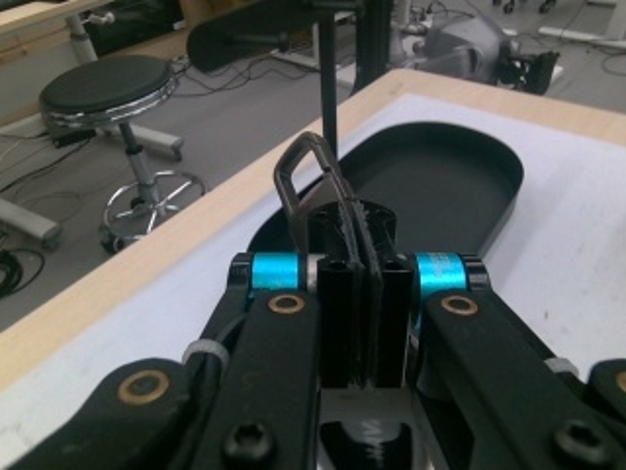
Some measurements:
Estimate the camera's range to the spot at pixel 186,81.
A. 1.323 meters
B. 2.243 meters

B. 2.243 meters

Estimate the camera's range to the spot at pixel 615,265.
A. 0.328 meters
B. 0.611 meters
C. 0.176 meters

A. 0.328 meters

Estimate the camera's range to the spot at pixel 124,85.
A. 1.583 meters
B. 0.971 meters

B. 0.971 meters

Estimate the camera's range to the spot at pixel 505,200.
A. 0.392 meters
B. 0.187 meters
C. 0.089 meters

A. 0.392 meters

